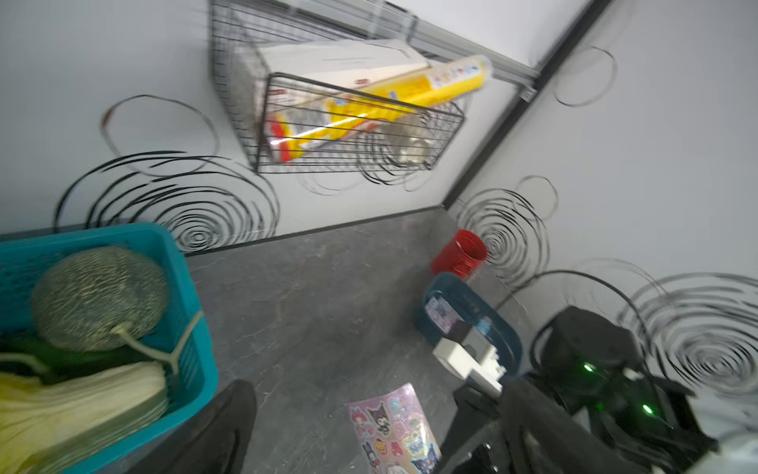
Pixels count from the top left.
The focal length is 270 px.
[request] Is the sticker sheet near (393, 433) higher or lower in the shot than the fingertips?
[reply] lower
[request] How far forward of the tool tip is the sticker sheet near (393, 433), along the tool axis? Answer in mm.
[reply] around 87 mm
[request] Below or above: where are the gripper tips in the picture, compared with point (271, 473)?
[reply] above
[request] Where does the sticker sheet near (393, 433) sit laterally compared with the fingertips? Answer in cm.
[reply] right 1.7 cm
